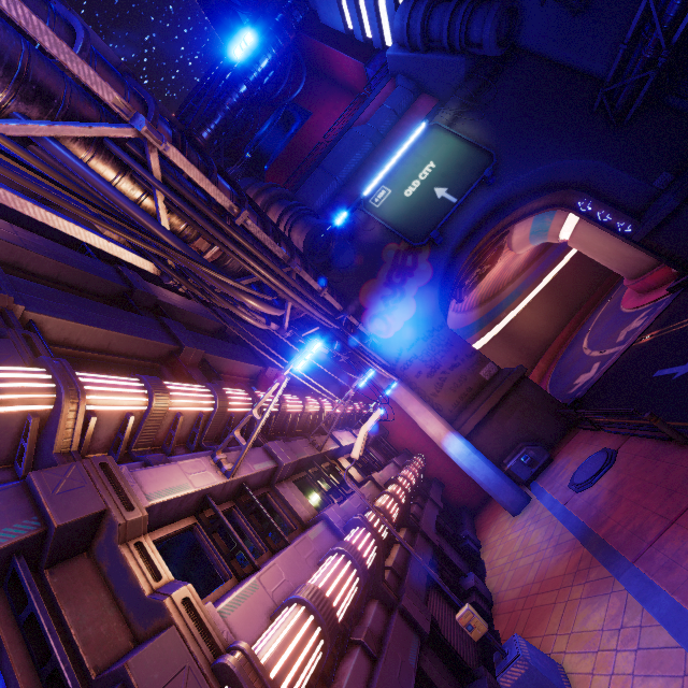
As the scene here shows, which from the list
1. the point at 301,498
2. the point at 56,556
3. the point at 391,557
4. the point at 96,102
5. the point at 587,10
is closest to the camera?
the point at 56,556

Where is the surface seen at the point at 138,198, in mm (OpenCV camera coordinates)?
(-3523, -2493, 5887)

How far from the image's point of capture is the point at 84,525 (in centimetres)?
390

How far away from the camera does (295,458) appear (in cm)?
941

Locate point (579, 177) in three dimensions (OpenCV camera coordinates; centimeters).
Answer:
(1523, -1072, 2220)

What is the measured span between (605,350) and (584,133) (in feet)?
49.0

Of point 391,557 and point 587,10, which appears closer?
point 391,557

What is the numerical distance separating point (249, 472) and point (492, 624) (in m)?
8.90

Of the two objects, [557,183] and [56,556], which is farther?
[557,183]

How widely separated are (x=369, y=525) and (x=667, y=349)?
16.7 metres

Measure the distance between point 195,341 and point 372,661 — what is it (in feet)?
30.7

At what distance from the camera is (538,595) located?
9.52 meters

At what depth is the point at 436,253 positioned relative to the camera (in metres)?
22.4

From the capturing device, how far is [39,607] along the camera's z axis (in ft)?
10.7

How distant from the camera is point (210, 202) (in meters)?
7.29

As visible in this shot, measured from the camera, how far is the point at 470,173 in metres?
22.1

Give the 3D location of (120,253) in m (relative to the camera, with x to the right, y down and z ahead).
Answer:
(-3.98, -1.62, 6.14)

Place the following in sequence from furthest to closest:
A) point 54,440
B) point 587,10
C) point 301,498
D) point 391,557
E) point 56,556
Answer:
point 587,10 → point 391,557 → point 301,498 → point 54,440 → point 56,556

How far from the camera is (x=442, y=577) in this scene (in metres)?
11.6

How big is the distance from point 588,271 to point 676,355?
52.0m

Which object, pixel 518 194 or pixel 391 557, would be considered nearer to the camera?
pixel 391 557

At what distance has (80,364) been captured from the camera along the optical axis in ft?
25.0

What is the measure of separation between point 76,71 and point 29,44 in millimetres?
679
